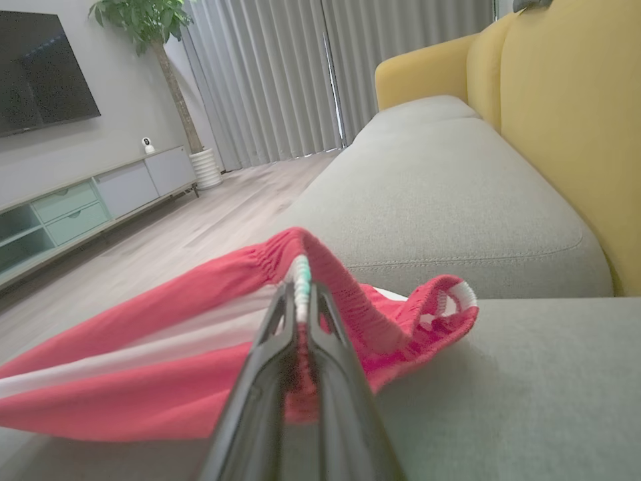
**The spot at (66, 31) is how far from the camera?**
94.0 inches

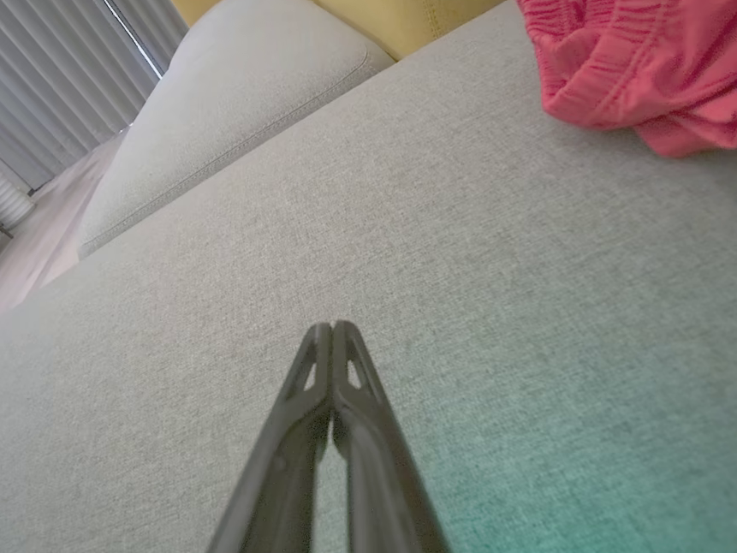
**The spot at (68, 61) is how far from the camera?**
117.8 inches

